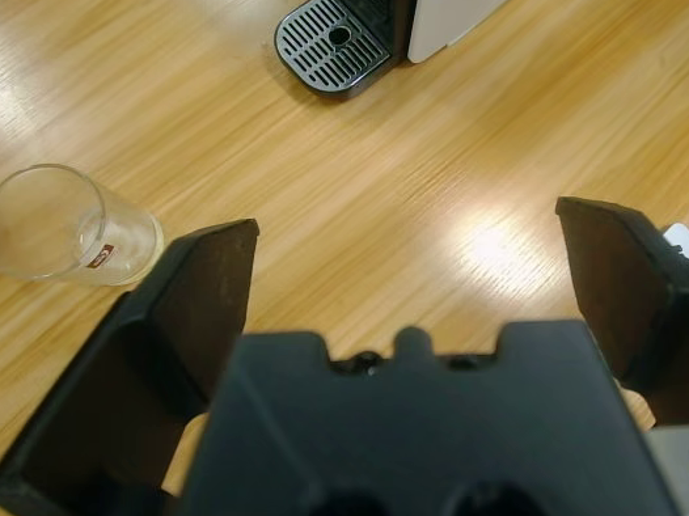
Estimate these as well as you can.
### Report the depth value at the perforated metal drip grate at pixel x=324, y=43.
13.1 in

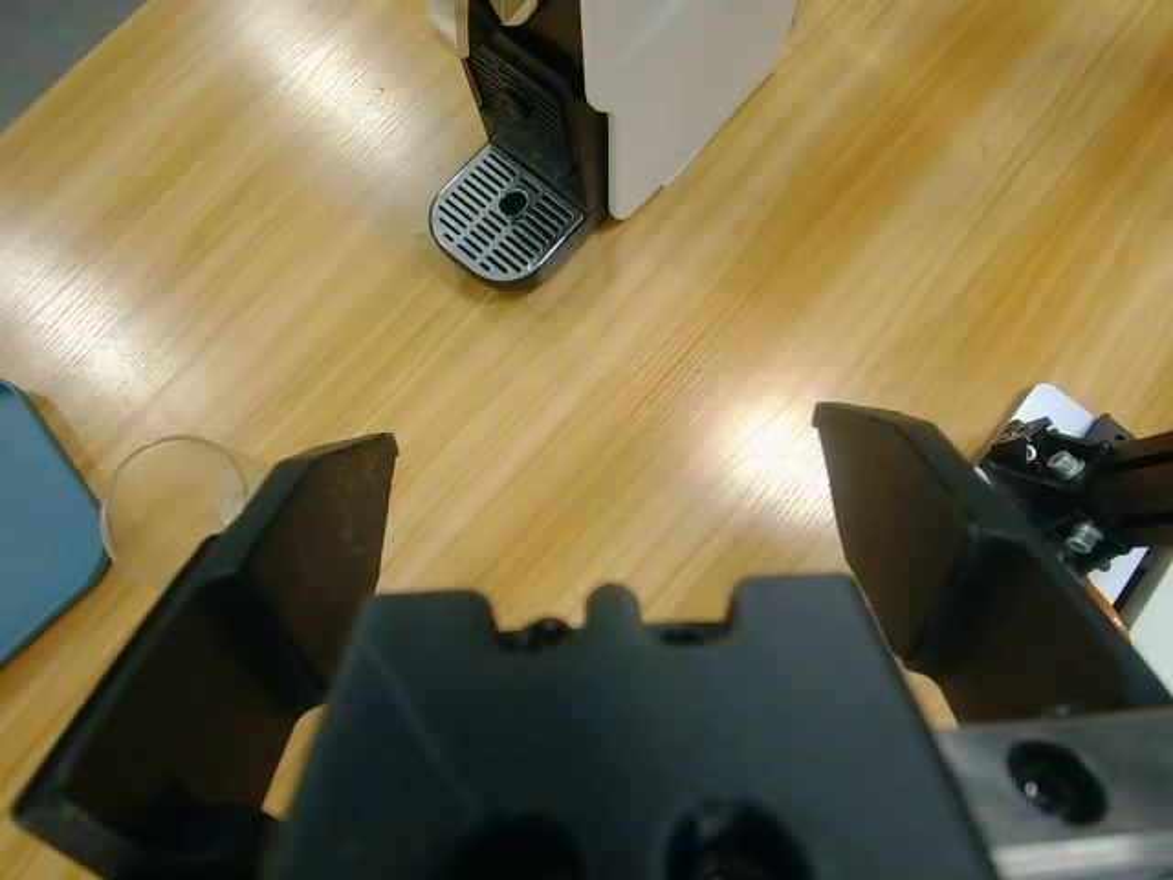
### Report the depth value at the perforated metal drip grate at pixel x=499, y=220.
13.5 in

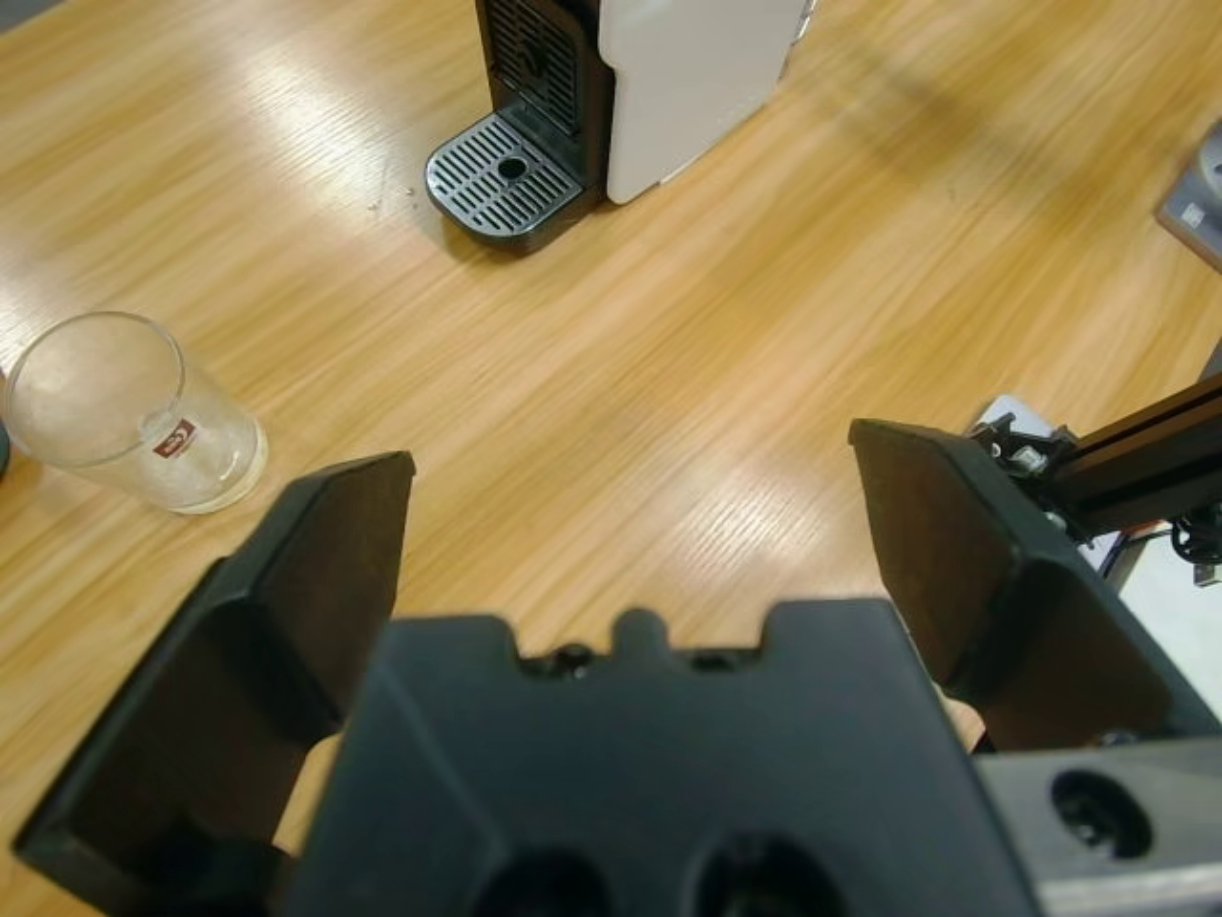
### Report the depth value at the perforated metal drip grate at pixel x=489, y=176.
14.0 in

